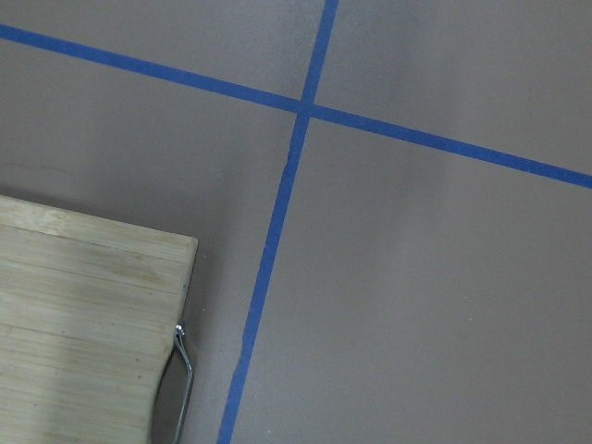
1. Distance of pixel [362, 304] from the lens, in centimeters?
33.5 centimeters
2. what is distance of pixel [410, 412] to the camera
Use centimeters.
33.6 centimeters
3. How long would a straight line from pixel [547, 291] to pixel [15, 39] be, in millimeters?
458 millimeters
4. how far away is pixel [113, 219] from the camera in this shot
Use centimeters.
32.3 centimeters
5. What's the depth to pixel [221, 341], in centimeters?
32.6 centimeters
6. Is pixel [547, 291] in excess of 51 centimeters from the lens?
nope
